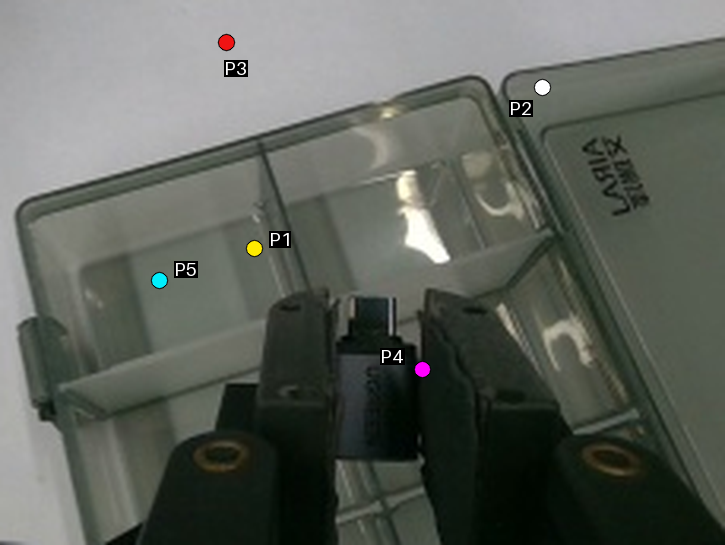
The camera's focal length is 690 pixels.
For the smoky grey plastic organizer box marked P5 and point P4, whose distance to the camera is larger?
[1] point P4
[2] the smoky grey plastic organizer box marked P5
[2]
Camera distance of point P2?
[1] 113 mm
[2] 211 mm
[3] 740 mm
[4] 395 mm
[2]
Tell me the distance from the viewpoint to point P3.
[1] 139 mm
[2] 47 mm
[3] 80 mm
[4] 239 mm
[4]
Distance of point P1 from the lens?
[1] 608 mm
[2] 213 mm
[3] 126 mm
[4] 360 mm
[2]
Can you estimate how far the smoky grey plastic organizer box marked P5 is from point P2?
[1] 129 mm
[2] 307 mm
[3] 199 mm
[1]
